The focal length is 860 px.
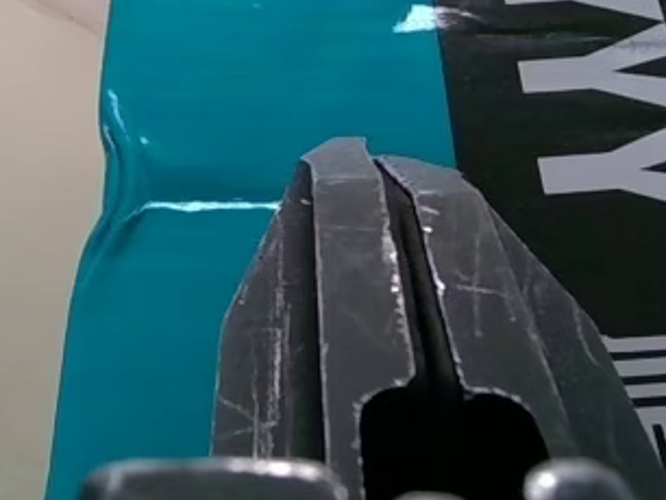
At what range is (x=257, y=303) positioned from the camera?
0.240 feet

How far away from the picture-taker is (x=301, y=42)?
13.6 cm

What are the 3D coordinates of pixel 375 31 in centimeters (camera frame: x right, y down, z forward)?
(0.7, -3.5, 13.6)

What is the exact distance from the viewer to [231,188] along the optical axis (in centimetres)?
12.6

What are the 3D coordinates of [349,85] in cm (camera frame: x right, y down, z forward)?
(0.2, -2.6, 13.2)

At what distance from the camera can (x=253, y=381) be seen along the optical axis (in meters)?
0.067

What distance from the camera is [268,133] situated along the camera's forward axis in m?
0.129

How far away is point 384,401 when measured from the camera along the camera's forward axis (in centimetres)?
6.3

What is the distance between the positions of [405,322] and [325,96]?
7.1cm

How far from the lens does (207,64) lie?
0.137m

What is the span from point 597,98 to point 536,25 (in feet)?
0.055

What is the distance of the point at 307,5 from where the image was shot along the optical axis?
5.49 inches

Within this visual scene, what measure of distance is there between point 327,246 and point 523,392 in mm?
20

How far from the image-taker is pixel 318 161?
8.5cm

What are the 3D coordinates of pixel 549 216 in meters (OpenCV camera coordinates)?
(0.030, -0.005, 0.121)
